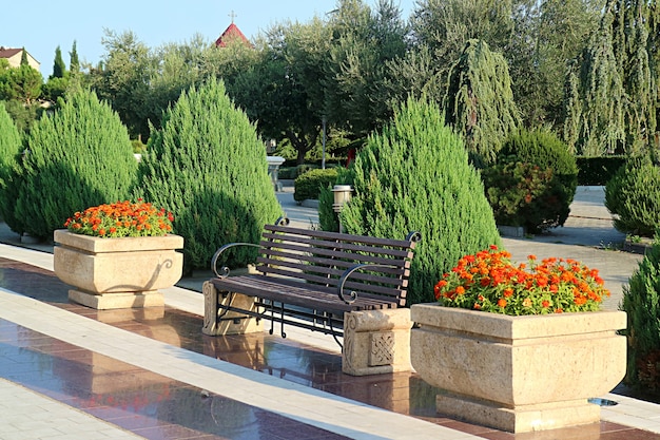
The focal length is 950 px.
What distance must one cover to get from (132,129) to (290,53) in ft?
42.8

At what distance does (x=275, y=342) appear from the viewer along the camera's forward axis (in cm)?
845

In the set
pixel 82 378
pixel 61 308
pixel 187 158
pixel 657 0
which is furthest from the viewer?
pixel 657 0

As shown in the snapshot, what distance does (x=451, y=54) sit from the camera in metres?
35.5

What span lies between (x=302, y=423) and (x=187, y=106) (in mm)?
8370

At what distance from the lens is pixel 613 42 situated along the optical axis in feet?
82.8

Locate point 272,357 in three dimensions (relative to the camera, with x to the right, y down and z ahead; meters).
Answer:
(-0.47, 1.12, 7.82)

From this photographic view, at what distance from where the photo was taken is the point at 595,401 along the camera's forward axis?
6609 mm

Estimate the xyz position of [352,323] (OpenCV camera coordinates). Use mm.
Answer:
(167, 762, 7039)

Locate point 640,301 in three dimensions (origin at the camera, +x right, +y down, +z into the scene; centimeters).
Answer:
(237, 62, 729)

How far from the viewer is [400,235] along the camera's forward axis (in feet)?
31.5

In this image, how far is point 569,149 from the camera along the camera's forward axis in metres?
26.3

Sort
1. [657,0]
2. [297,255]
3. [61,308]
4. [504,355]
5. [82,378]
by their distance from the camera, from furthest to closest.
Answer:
[657,0] > [61,308] > [297,255] > [82,378] > [504,355]

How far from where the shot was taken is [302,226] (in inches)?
877

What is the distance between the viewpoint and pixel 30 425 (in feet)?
18.4

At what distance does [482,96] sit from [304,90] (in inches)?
960

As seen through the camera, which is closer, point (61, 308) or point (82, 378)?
point (82, 378)

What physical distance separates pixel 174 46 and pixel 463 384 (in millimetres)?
48955

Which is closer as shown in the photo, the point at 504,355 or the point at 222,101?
the point at 504,355

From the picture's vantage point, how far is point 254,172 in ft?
44.4

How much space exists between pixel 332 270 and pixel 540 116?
3042 centimetres

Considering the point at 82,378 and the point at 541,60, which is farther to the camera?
the point at 541,60

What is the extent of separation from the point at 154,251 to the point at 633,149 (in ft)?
53.5
